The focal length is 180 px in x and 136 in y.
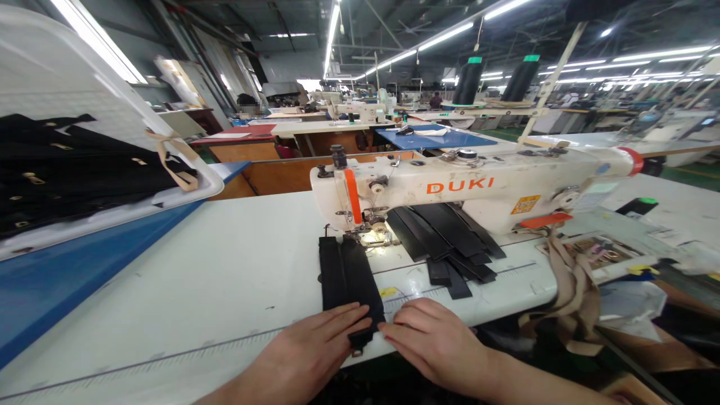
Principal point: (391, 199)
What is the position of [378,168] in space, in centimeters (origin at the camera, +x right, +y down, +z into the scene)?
(-1.8, -5.6, 24.6)

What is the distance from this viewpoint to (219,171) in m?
1.415

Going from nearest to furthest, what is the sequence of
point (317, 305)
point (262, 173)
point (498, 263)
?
point (317, 305) < point (498, 263) < point (262, 173)

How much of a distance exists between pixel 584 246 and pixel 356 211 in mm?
484

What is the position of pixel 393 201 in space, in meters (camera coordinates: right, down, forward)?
(0.003, 0.004, 0.257)

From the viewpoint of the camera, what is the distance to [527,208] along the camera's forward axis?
344 mm

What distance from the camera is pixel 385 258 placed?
34.2 centimetres

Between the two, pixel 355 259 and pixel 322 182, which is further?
pixel 355 259

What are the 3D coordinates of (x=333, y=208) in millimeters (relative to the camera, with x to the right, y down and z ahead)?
(-77, 17, 244)

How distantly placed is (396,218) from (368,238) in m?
0.099

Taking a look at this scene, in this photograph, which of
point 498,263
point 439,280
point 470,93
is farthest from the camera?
point 470,93

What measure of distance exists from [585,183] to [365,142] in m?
1.833

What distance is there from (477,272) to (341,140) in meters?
2.030

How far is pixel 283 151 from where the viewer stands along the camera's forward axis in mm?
1511

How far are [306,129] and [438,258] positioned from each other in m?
1.810

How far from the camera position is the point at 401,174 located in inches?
9.33

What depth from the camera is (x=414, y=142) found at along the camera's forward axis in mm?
1335

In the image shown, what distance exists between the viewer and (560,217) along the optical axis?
0.366 m

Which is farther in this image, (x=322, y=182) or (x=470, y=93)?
(x=470, y=93)

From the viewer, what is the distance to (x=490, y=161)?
0.895 feet

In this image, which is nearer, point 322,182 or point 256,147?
point 322,182

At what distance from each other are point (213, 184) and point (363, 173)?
21.68 inches

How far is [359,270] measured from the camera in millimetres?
312
